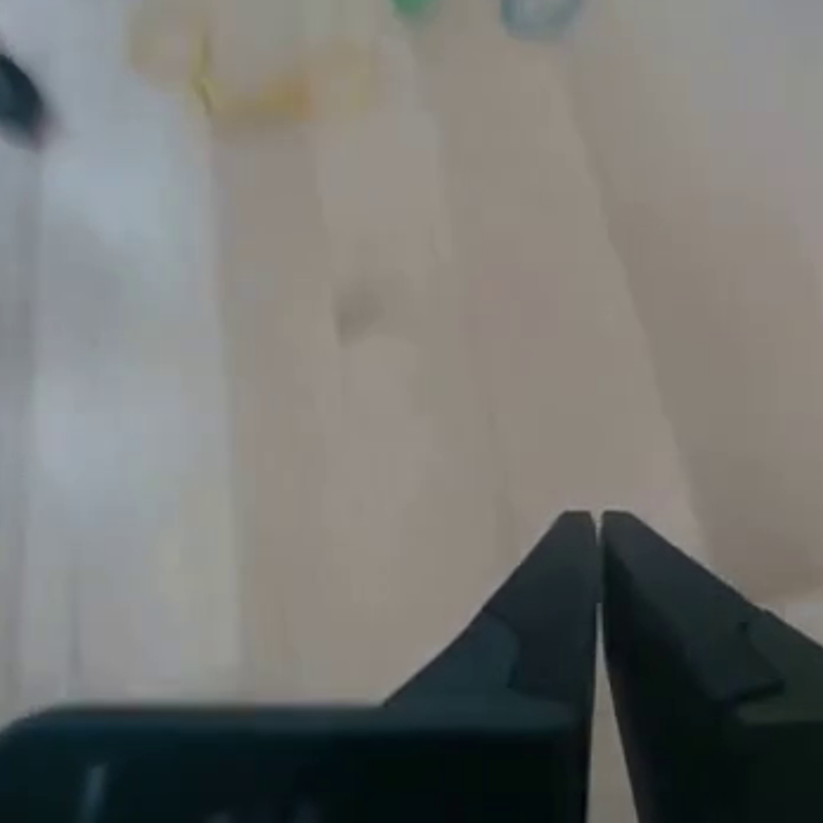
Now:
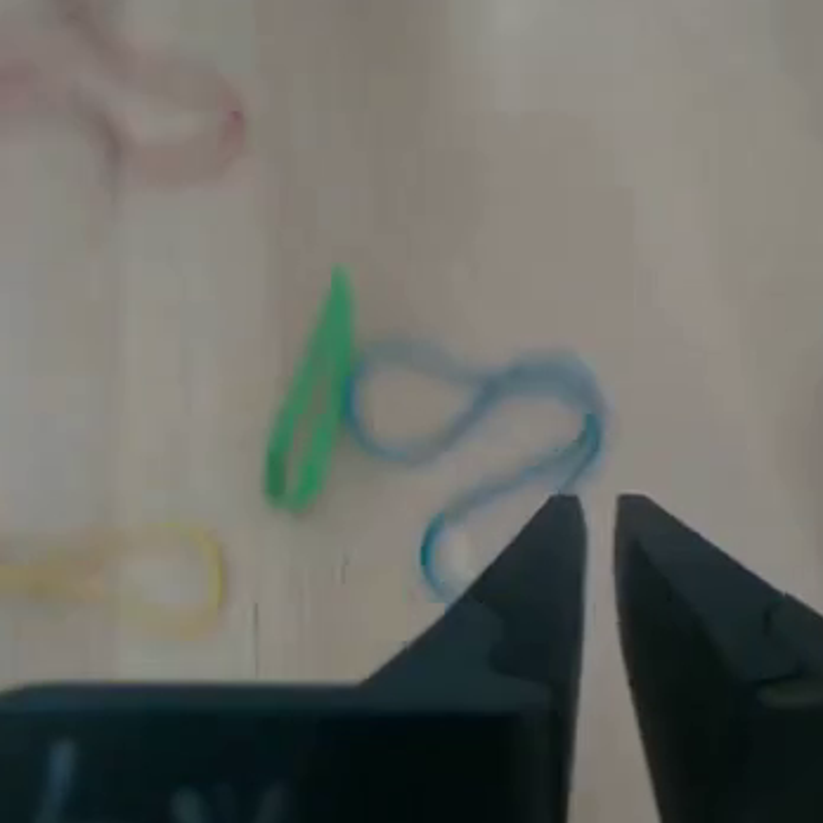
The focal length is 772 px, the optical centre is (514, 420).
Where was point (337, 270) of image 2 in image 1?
out of view
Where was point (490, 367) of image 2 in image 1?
out of view
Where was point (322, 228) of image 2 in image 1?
out of view
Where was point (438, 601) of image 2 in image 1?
[519, 28]
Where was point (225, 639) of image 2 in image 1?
[380, 94]
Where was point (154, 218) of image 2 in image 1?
out of view
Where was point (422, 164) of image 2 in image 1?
out of view
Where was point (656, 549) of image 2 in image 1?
on the gripper
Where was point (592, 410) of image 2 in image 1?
out of view
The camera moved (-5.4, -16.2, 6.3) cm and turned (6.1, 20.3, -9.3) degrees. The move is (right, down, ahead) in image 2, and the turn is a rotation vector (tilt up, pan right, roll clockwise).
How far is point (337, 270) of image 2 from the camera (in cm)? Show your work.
In image 1: out of view, so can't triangulate
Estimated depth ≈ 24.7 cm
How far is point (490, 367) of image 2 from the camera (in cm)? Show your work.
In image 1: out of view, so can't triangulate
Estimated depth ≈ 23.4 cm
